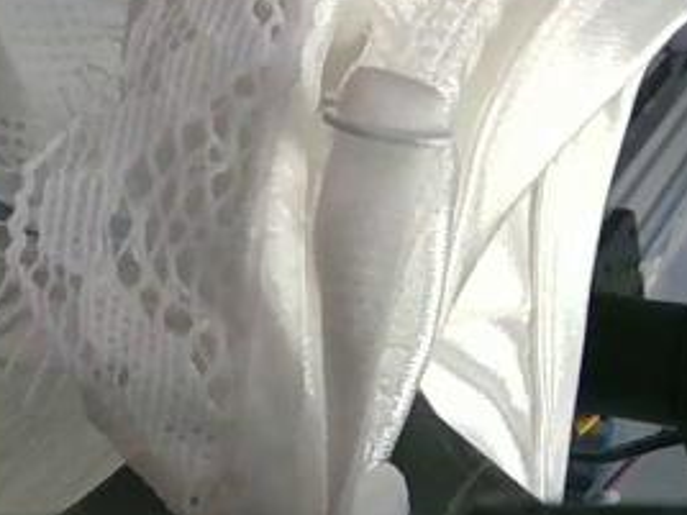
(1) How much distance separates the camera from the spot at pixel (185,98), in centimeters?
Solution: 10.0 centimeters.
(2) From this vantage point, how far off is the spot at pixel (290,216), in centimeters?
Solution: 9.5 centimeters.
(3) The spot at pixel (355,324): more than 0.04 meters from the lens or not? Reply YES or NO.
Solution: YES.
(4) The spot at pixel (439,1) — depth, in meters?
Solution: 0.115 meters.
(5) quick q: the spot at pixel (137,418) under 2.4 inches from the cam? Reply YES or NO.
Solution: NO.
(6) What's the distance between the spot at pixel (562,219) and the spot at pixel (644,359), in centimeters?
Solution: 36.0 centimeters.
